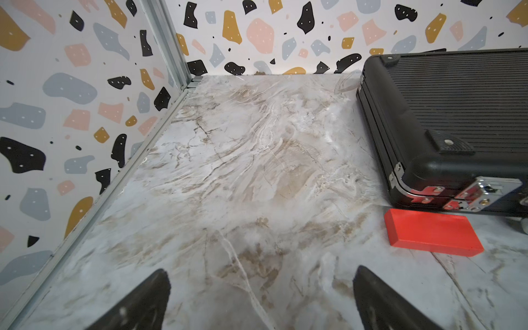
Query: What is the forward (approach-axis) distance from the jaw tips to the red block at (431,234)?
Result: 5.4 cm from the fingertips.
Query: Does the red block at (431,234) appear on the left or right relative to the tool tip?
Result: Right, no doubt.
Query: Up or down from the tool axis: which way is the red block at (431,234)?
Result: Shift down.
